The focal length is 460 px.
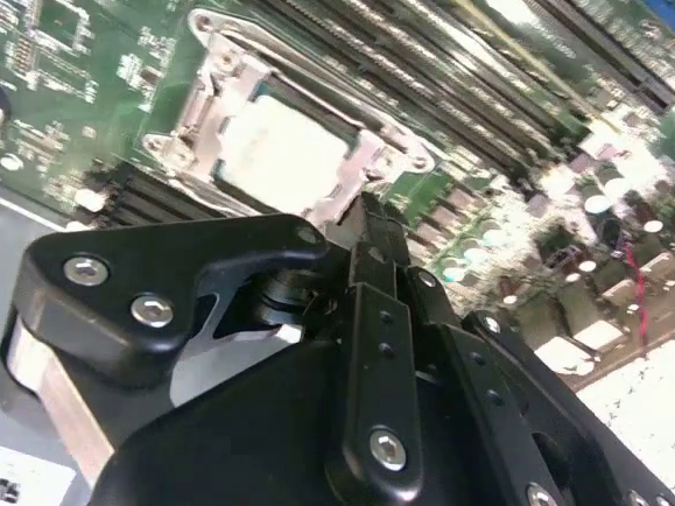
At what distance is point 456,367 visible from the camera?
87mm

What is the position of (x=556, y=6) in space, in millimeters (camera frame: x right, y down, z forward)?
(66, -75, 137)

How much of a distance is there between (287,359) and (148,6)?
0.463 ft

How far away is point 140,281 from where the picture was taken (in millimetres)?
74

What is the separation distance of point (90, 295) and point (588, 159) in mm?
157

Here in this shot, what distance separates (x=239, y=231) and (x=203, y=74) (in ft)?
0.305

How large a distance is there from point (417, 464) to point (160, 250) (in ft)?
0.182

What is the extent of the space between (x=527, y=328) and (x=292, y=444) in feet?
0.595

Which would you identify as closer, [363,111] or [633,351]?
[363,111]

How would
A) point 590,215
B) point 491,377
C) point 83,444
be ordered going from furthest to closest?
point 590,215, point 491,377, point 83,444

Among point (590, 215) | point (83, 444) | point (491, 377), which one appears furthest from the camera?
point (590, 215)

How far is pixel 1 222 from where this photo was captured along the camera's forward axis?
0.664 ft

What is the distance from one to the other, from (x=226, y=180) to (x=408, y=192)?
75 millimetres

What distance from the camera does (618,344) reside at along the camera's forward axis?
0.649 ft

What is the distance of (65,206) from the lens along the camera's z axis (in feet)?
0.710

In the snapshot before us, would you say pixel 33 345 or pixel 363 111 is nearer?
pixel 33 345

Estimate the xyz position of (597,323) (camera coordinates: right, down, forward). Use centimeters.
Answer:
(11.0, 3.0, 19.3)

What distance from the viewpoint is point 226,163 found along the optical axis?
18.5cm

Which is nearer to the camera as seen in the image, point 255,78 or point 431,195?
point 255,78

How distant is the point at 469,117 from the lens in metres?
0.169

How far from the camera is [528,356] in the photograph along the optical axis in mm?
109

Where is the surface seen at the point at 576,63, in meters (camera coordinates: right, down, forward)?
(0.081, -0.064, 0.154)

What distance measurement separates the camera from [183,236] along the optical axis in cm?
9.0
